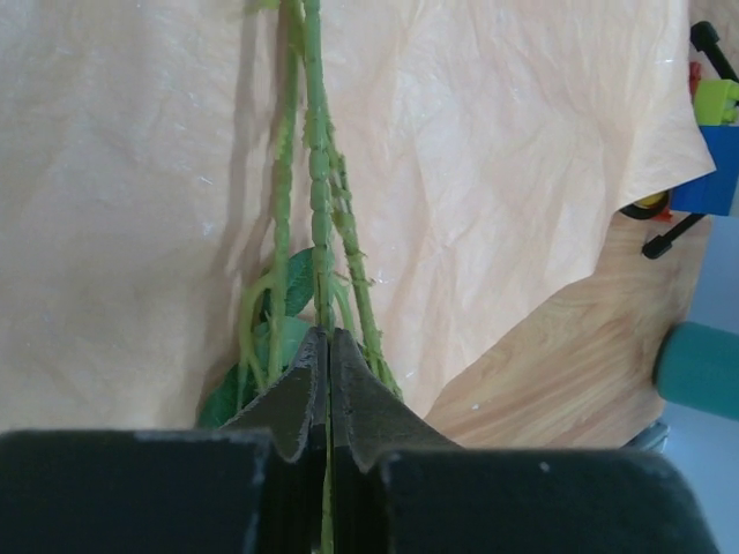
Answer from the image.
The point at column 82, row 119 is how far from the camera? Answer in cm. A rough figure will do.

12 cm.

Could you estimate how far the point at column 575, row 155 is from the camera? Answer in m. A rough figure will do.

0.29 m.

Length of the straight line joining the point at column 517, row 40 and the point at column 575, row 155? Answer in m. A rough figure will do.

0.08 m.

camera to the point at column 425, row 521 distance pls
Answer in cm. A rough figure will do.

3 cm.

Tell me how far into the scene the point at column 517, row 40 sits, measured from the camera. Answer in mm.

246 mm.

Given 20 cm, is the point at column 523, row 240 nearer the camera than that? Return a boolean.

False

